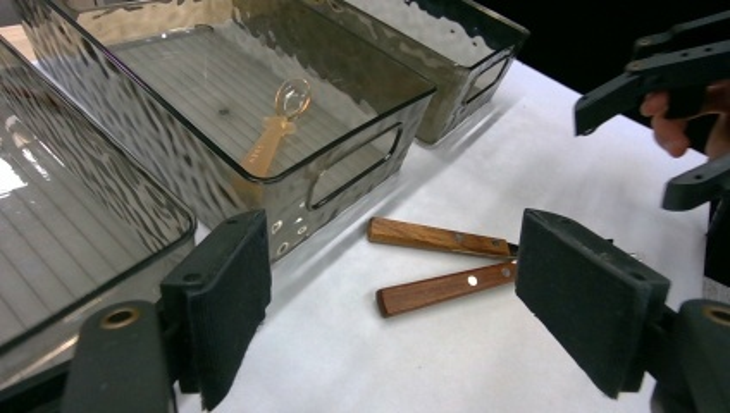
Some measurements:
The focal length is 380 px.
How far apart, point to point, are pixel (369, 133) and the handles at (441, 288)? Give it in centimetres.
10.1cm
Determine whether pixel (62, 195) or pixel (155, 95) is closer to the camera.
Pixel (155, 95)
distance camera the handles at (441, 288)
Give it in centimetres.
22.5cm
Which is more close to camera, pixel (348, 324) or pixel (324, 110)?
Pixel (348, 324)
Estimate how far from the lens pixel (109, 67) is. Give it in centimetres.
20.0cm
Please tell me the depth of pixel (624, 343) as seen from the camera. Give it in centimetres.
6.9cm
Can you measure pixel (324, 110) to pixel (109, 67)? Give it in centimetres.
16.6cm
